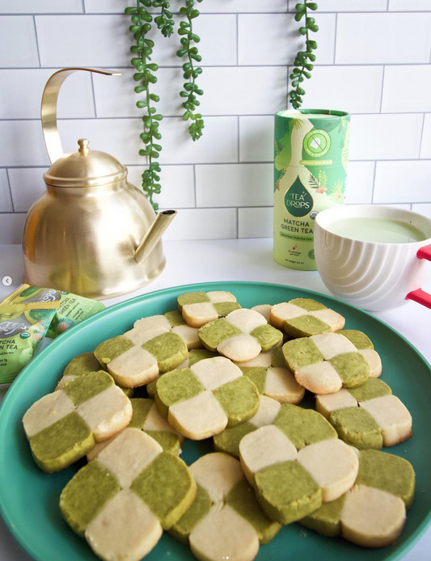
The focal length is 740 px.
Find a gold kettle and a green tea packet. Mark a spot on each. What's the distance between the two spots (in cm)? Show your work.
Gold kettle: pixel (89, 218), depth ≈ 65.4 cm
Green tea packet: pixel (72, 313), depth ≈ 63.3 cm
Offset in the image plane ≈ 8.3 cm
Depth offset = 65.4 − 63.3 = 2.1 cm
Total distance = √(offset in the image plane² + depth offset²) = √(8.3² + 2.1²) = 8.6 cm
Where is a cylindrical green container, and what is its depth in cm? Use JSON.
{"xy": [307, 179], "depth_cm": 68.2}
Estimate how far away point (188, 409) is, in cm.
51.5
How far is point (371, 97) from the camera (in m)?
0.76
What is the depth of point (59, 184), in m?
0.66
